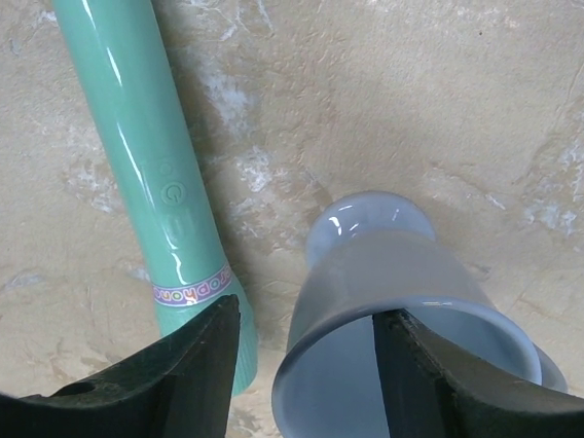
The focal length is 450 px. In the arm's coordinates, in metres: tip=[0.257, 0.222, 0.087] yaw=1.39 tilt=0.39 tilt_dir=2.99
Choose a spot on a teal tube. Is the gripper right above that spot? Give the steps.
Teal tube: at (143, 153)
Spot straight below the gripper: (303, 331)
Offset right in the image ≈ -0.061 m
Offset up in the image ≈ 0.050 m
Image right, in the arm's axes = (cos(yaw), sin(yaw)) = (cos(1.39), sin(1.39)) = (0.180, 0.984)
Image up, in the arm's axes = (-sin(yaw), cos(yaw)) = (-0.984, 0.180)
Move = offset right × image right + offset up × image up = -0.061 × (0.180, 0.984) + 0.050 × (-0.984, 0.180) = (-0.060, -0.051) m
New position = tip + move = (0.257, 0.222) + (-0.060, -0.051) = (0.197, 0.171) m
Distance to move = √((-0.060)² + (-0.051)²) = 0.079 m
Lined up (within 0.02 m)? 0.079 ≥ 0.02, so no
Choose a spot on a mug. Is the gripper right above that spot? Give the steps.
Mug: at (380, 257)
Spot straight below the gripper: (303, 331)
Offset right in the image ≈ 0.028 m
Offset up in the image ≈ 0.016 m
Image right, in the arm's axes = (cos(yaw), sin(yaw)) = (cos(1.39), sin(1.39)) = (0.180, 0.984)
Image up, in the arm's axes = (-sin(yaw), cos(yaw)) = (-0.984, 0.180)
Move = offset right × image right + offset up × image up = 0.028 × (0.180, 0.984) + 0.016 × (-0.984, 0.180) = (-0.011, 0.030) m
New position = tip + move = (0.257, 0.222) + (-0.011, 0.030) = (0.246, 0.252) m
Distance to move = √((-0.011)² + 0.030²) = 0.032 m
Lined up (within 0.02 m)? 0.032 ≥ 0.02, so no
